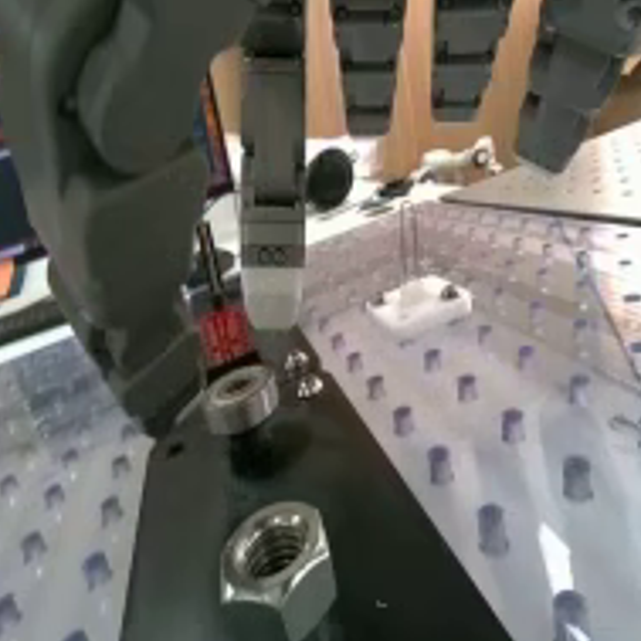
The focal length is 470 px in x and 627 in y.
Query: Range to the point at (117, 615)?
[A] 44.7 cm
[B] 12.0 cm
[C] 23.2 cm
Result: B
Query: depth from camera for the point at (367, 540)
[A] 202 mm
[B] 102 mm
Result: B
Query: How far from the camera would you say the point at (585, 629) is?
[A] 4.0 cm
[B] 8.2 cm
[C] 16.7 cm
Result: B
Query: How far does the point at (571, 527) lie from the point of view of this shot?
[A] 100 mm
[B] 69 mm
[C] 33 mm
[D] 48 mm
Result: A
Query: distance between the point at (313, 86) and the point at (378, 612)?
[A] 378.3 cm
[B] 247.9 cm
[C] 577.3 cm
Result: B
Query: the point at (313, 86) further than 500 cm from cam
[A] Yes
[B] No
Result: B
